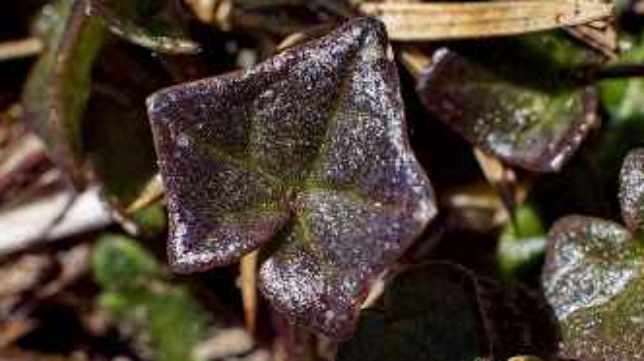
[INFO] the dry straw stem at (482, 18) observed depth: 6.7 cm
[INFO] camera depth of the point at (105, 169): 7.0 cm
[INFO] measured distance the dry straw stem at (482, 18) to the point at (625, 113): 1.1 cm
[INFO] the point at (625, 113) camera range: 7.4 cm
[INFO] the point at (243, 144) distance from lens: 5.8 cm
